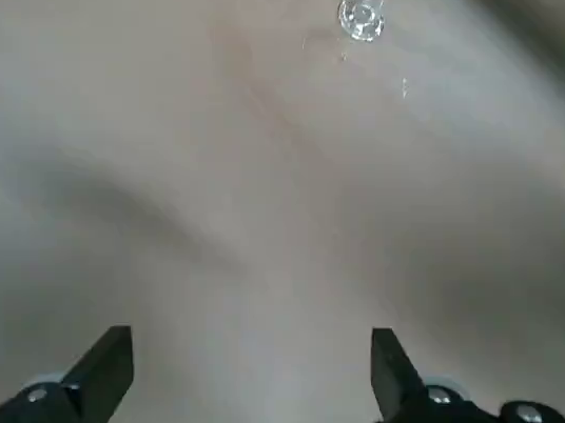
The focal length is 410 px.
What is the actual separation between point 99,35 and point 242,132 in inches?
6.63

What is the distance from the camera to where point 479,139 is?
508 mm

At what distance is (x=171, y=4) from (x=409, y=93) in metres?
0.29

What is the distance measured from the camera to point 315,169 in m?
0.43

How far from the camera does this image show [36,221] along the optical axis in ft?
1.13

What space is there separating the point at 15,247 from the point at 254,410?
9.80 inches

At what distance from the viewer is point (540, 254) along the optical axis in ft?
1.64

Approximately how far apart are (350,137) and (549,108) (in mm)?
313

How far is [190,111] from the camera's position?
1.326 feet

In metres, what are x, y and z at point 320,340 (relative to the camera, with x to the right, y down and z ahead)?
(0.037, 0.124, 0.398)

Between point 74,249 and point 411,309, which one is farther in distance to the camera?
point 411,309

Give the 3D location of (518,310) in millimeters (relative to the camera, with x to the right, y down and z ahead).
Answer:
(271, 115, 474)

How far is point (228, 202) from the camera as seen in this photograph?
1.305 feet

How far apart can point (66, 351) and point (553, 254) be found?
0.54m

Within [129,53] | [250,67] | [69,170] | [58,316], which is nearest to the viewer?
[58,316]

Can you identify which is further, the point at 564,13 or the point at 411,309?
the point at 564,13

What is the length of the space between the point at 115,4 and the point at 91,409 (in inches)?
16.11

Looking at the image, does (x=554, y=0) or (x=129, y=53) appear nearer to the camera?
(x=129, y=53)

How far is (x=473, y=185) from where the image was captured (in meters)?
0.49

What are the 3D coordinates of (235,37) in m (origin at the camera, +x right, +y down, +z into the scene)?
(-0.051, -0.189, 0.435)

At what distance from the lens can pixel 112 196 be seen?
36.6 centimetres

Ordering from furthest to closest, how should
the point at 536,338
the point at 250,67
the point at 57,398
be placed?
the point at 536,338, the point at 250,67, the point at 57,398

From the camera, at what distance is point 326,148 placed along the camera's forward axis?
0.44 m
